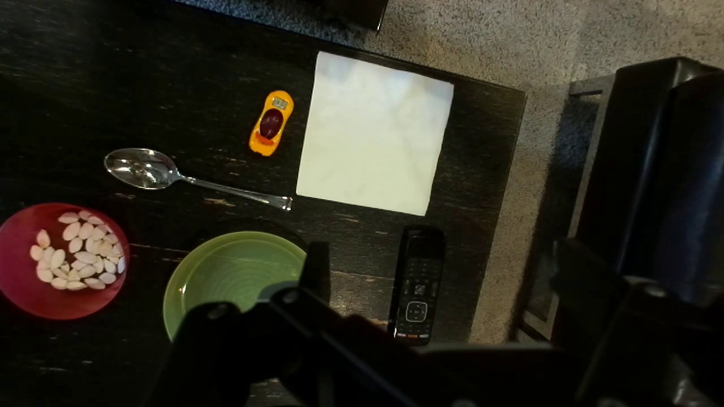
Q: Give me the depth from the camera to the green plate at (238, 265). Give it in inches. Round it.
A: 20 inches
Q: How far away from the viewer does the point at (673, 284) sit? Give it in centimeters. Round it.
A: 67 centimeters
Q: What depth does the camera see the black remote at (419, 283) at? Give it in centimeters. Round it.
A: 53 centimeters
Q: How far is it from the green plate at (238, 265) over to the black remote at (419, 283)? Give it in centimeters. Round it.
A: 23 centimeters
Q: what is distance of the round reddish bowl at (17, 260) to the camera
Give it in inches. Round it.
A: 17 inches
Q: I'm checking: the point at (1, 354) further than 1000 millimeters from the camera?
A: No
